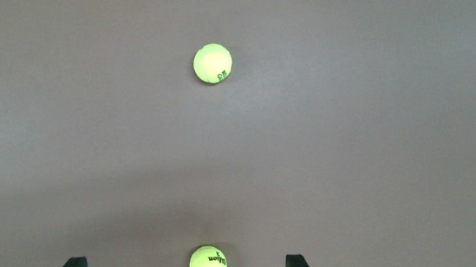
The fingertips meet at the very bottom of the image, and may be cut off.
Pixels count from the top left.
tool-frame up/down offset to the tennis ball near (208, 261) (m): down: 0.199
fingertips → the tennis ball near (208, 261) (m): 0.443
